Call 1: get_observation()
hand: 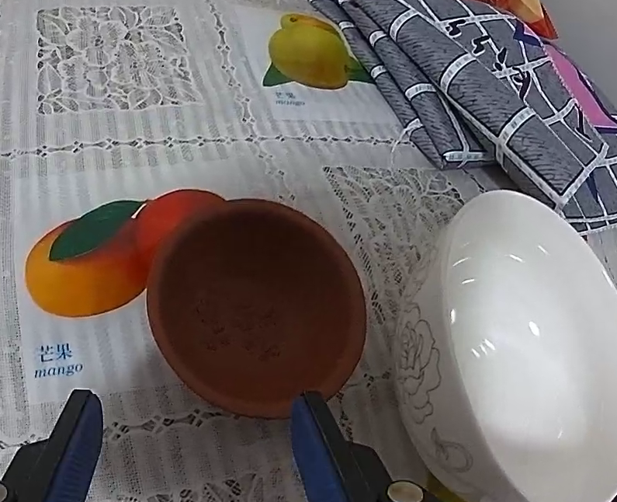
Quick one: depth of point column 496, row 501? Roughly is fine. approximately 123 mm
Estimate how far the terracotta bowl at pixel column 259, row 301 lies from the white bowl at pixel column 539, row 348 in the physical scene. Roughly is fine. approximately 132 mm
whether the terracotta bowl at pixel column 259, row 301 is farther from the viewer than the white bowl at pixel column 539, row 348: nope
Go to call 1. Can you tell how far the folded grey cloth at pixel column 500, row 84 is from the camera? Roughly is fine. approximately 228 mm
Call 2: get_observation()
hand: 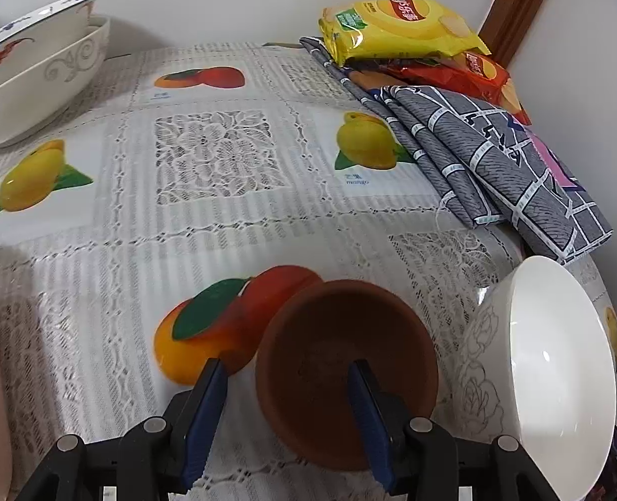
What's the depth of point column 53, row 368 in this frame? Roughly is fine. approximately 94 mm
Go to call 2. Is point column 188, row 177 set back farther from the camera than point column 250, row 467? yep
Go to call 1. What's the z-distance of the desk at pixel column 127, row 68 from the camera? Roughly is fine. approximately 213 mm
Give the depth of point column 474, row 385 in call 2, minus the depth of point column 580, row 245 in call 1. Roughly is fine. -91 mm
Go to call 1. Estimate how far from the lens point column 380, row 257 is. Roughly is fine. approximately 210 mm
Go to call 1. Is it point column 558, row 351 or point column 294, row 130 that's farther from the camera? point column 294, row 130
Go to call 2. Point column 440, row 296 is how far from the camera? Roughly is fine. approximately 163 mm
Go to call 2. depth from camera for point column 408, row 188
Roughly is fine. approximately 212 mm
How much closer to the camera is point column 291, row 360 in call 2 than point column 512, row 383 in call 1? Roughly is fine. 93 mm
